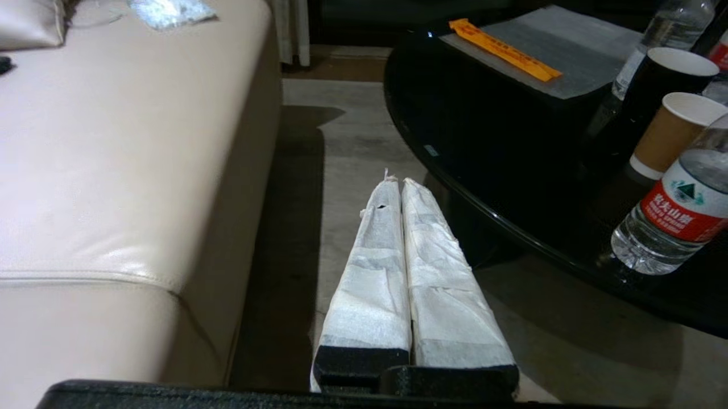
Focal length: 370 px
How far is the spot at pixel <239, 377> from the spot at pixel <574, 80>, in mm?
about 851 millimeters
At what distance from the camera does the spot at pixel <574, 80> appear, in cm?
about 68.5 centimeters
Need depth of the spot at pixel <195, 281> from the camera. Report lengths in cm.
about 39.3 centimeters
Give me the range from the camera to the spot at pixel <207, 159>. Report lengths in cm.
about 47.6 centimeters
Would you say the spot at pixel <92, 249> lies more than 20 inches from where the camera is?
nope
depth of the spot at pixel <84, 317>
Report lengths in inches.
about 12.7 inches
